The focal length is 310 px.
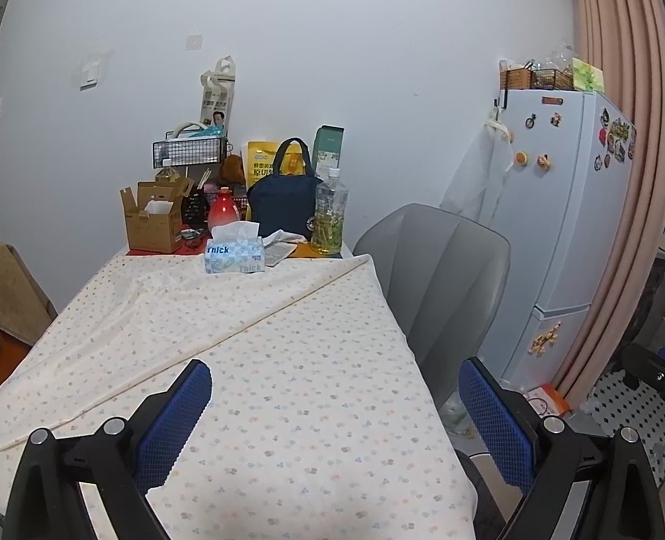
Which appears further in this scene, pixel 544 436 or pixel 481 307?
pixel 481 307

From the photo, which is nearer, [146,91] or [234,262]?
[234,262]

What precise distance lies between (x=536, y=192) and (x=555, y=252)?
0.817 ft

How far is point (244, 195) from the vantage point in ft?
3.569

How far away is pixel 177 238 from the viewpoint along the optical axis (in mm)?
784

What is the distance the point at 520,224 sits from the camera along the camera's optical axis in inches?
43.61

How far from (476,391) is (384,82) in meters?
1.279

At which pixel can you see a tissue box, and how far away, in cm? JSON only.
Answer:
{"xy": [234, 254], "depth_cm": 66.8}

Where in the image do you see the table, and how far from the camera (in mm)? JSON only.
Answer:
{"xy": [283, 380], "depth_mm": 419}

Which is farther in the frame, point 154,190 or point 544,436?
point 154,190

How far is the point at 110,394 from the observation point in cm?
32.0

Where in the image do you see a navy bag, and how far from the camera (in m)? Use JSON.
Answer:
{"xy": [283, 206], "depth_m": 0.874}

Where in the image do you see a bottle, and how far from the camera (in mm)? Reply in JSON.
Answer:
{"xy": [329, 219], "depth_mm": 829}

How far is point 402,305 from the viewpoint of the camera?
897 mm

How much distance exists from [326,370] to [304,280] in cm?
25.8

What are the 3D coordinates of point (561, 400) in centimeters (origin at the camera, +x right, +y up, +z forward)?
(116.5, -65.4, 115.2)

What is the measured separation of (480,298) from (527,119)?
2.931ft

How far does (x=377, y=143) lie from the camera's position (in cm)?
118.4

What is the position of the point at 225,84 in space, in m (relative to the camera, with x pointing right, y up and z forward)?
(-0.373, 0.647, 0.895)

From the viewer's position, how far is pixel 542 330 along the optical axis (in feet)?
3.389

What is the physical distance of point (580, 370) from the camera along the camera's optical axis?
1121 mm

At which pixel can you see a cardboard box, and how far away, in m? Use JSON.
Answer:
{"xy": [152, 224], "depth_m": 0.727}
